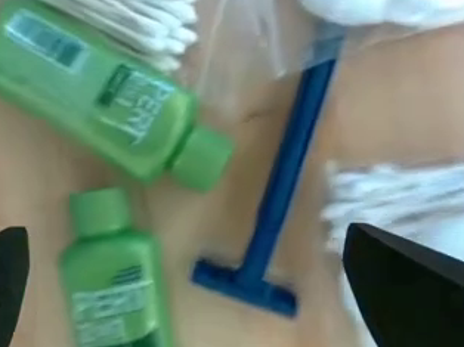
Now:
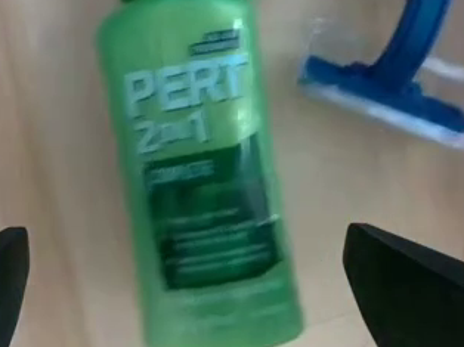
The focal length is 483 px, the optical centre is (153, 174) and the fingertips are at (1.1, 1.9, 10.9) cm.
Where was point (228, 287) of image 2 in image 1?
out of view
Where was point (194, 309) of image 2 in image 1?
out of view
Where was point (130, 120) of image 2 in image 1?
[77, 322]
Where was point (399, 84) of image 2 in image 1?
[253, 283]
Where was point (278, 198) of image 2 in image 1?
out of view
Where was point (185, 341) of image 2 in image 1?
out of view
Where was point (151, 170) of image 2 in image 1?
out of view
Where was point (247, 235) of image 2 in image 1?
out of view
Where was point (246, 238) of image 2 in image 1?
out of view
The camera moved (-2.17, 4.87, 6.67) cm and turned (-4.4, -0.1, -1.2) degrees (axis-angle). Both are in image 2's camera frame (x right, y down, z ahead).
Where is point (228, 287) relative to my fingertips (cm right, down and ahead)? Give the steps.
Match in image 1: out of view, so can't triangulate
Estimated depth ≈ 9.8 cm
Right of the camera = (x - centre x) * depth / focal length = (228 - 153) * 9.8 / 483 = 1.5 cm
Down from the camera = (y - centre y) * depth / focal length = (287 - 174) * 9.8 / 483 = 2.3 cm
Offset = (right, down, depth) - fingertips = (1.5, 2.3, 9.8) - (1.1, 1.9, 10.9) = (0.4, 0.4, -1.1) cm
Would closing now pinch that exact spot? yes
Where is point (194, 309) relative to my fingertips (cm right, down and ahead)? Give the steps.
Match in image 1: out of view, so can't triangulate
Estimated depth ≈ 10.0 cm
Right of the camera = (x - centre x) * depth / focal length = (194 - 153) * 10.0 / 483 = 0.8 cm
Down from the camera = (y - centre y) * depth / focal length = (309 - 174) * 10.0 / 483 = 2.8 cm
Offset = (right, down, depth) - fingertips = (0.8, 2.8, 10.0) - (1.1, 1.9, 10.9) = (-0.3, 0.9, -0.9) cm
Would closing now pinch that exact spot? yes
